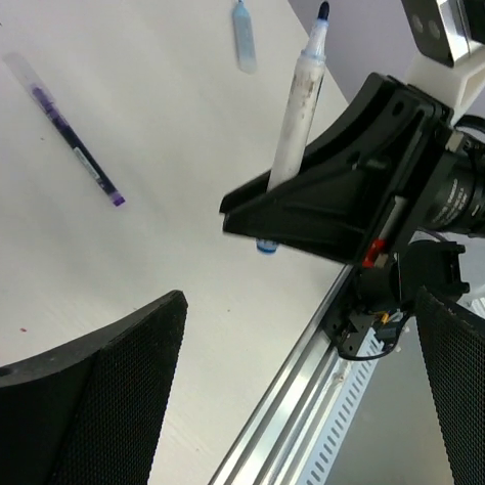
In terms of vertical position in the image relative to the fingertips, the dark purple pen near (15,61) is further up.
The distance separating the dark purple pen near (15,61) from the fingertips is 33.4 cm.
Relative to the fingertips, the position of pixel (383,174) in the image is higher.
